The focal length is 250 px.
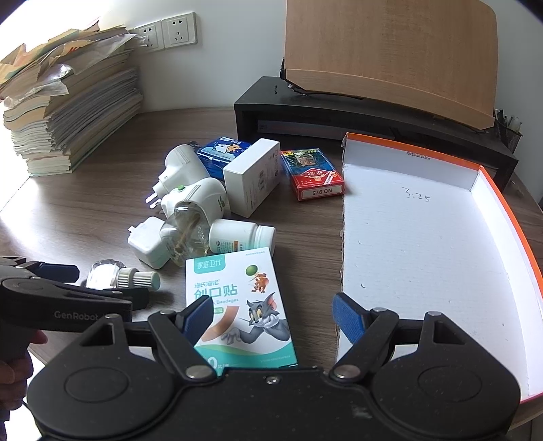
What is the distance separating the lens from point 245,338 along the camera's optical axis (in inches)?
6.06

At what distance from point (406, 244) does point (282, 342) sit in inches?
6.83

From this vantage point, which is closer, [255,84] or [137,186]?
[137,186]

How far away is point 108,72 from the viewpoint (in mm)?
399

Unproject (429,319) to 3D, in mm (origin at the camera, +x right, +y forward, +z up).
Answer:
(58, 77, -30)

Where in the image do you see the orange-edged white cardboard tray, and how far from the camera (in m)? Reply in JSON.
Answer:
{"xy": [424, 254], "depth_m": 0.231}

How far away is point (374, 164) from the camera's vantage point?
0.33 metres

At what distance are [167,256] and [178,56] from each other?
19.93 inches

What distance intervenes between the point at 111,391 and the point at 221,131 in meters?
0.46

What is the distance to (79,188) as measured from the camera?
0.33 metres

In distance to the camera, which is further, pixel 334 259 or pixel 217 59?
pixel 217 59

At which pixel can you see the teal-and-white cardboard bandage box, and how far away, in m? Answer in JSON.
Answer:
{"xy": [238, 305], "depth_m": 0.170}

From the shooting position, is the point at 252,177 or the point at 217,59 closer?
the point at 252,177

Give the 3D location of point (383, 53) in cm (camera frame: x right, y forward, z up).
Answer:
(17.3, 28.9, 28.9)

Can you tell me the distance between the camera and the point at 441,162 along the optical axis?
29.8 centimetres

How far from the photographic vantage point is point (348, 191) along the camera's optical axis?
0.983ft

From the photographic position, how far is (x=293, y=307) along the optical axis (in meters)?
0.20

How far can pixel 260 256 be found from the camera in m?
0.20

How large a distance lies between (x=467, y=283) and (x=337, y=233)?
15.5 cm
